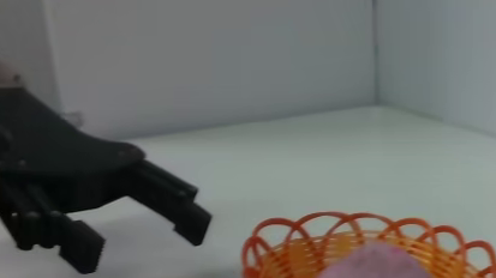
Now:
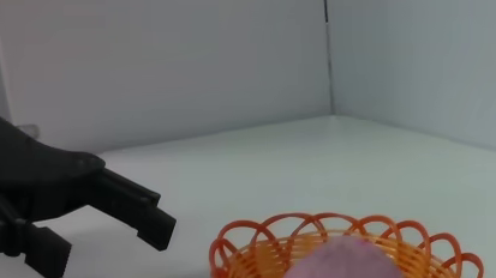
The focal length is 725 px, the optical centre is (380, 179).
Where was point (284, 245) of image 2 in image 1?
[318, 244]
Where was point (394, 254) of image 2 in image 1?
[429, 259]
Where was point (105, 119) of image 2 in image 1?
[152, 105]
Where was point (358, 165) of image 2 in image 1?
[399, 160]
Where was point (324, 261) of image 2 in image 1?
[355, 268]
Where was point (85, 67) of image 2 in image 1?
[134, 53]
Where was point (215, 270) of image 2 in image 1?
[247, 269]
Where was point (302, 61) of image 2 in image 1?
[347, 51]
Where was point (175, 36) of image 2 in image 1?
[223, 24]
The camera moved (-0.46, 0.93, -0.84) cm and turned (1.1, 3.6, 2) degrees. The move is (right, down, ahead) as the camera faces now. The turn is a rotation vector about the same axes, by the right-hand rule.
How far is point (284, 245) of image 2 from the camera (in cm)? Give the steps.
Same point in image 1: (318, 244)
Lens distortion: small
Without the rotation = (318, 244) rotated by (-1.1, -3.6, -2) degrees = (274, 262)
Disparity in y = 262 - 245 = 17 px
Pixels from centre = 262 - 179 = 83 px
Depth = (focal length * move down - pixels from centre * move ahead) / disparity = (725 * 0.93 - 83 * (-0.84)) / 17 = (674.25 - (-69.72)) / 17 = 743.97 / 17 = 43.8 cm
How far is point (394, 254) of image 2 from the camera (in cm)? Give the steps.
Same point in image 1: (429, 259)
Lens distortion: small
Without the rotation = (429, 259) rotated by (-1.1, -3.6, -2) degrees = (386, 272)
Disparity in y = 272 - 254 = 18 px
Pixels from centre = 272 - 179 = 93 px
Depth = (focal length * move down - pixels from centre * move ahead) / disparity = (725 * 0.93 - 93 * (-0.84)) / 18 = (674.25 - (-78.12)) / 18 = 752.37 / 18 = 41.8 cm
